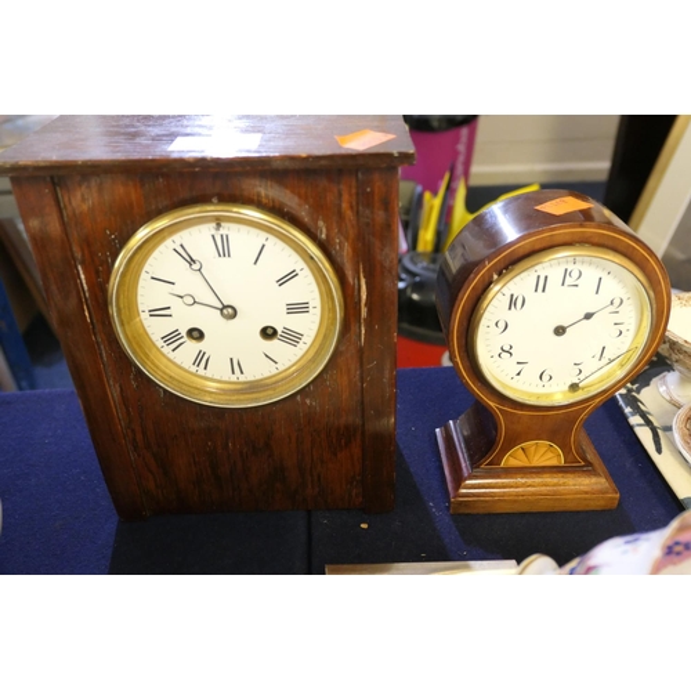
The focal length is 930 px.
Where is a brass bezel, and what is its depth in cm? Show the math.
Pixel: (188, 377)
Opposite edges: (111, 284), (337, 339)
Size in pixels = √((337 − 111)² + (339 − 284)²) = 233 px
Physical size ≈ 13.9 cm
Depth = focal length × physical size ÷ size in pixels = 930 × 13.9 ÷ 233 = 55.5 cm
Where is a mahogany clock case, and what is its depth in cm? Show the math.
Pixel: (514, 416)
Opposite edges: (514, 510), (547, 190)
Size in pixels = √((547 − 514)² + (510 − 190)²) = 322 px
Physical size ≈ 20.9 cm
Depth = focal length × physical size ÷ size in pixels = 930 × 20.9 ÷ 322 = 60.4 cm
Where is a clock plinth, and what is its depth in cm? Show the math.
Pixel: (520, 470)
Opposite edges: (441, 455), (617, 489)
Size in pixels = √((617 − 441)² + (489 − 455)²) = 179 px
Physical size ≈ 12.1 cm
Depth = focal length × physical size ÷ size in pixels = 930 × 12.1 ÷ 179 = 62.9 cm
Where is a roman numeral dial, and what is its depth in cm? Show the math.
Pixel: (228, 304)
Opposite edges: (115, 271), (336, 337)
Size in pixels = √((336 − 115)² + (337 − 271)²) = 231 px
Physical size ≈ 13.7 cm
Depth = focal length × physical size ÷ size in pixels = 930 × 13.7 ÷ 231 = 55.2 cm
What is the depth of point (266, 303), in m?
0.551
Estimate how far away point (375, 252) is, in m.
0.536
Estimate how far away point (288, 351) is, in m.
0.567
